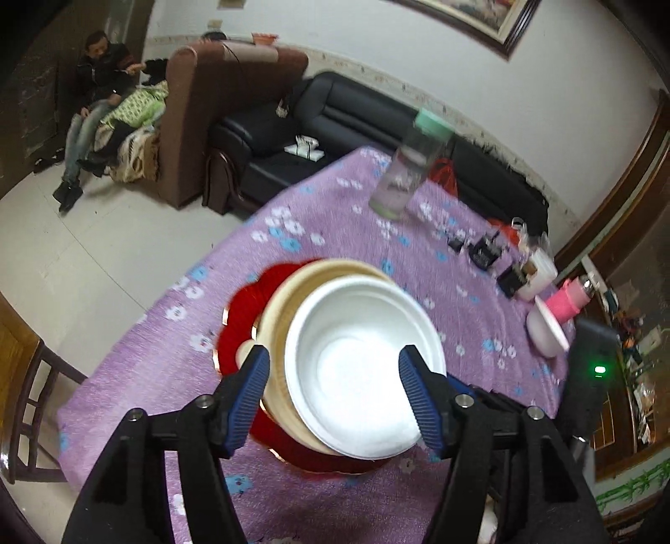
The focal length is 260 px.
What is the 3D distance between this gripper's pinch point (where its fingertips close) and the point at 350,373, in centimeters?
6.7

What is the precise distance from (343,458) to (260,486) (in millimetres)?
74

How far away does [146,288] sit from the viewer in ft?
3.06

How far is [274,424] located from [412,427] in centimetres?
10.1

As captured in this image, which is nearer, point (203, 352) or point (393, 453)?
point (393, 453)

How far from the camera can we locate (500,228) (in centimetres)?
109.0

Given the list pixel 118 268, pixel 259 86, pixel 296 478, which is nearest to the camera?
pixel 296 478

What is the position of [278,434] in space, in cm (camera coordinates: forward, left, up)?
(15.8, 4.1, -10.9)

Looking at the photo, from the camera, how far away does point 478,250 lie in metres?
0.48

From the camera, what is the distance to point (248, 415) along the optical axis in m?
0.08

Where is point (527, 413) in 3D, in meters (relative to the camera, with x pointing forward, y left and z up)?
(0.062, -0.067, -0.046)

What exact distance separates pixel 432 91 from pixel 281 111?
95.9 cm

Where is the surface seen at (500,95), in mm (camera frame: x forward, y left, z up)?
(1044, -1051, 1186)

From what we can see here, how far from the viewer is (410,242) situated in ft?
1.45

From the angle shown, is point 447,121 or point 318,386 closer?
point 318,386

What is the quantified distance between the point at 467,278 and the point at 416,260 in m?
0.12

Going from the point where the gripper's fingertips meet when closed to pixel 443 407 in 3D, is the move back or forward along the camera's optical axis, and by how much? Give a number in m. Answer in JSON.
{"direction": "back", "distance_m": 0.057}

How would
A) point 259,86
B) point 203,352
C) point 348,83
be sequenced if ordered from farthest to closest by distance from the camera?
point 348,83 > point 259,86 > point 203,352

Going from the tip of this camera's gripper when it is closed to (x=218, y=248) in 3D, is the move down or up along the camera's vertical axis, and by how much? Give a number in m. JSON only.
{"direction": "up", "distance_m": 0.074}

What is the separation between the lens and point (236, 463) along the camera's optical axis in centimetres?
15.8

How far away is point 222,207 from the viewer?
4.287 feet

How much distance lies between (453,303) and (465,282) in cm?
8.3

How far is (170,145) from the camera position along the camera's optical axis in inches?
36.77

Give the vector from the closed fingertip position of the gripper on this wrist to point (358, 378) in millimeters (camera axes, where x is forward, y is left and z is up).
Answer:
(56, -18, -39)

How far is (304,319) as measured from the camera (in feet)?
0.50

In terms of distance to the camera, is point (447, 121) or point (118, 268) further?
point (447, 121)

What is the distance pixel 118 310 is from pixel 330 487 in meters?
1.14
